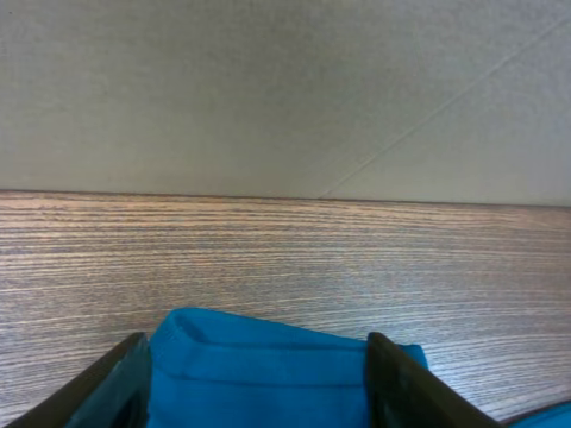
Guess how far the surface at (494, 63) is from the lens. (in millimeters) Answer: 153 mm.
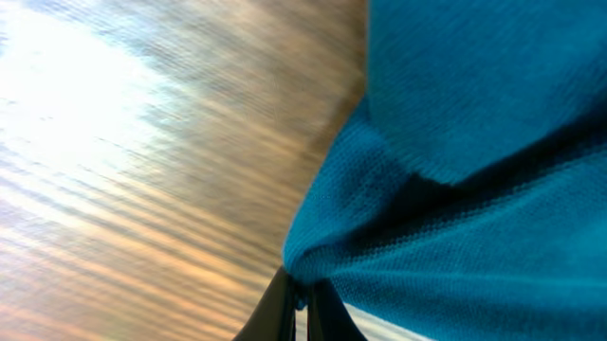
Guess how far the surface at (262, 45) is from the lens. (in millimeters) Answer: 62 mm.
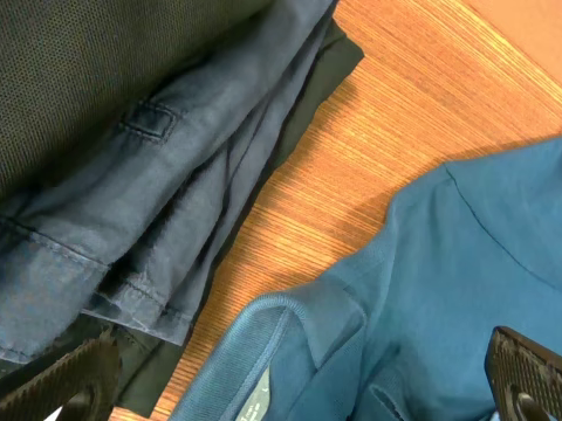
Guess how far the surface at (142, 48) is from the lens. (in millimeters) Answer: 126 mm.
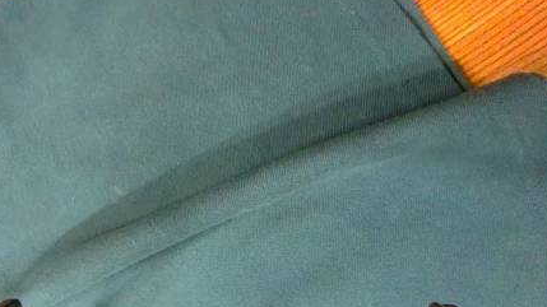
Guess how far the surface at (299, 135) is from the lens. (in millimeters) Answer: 228 mm.
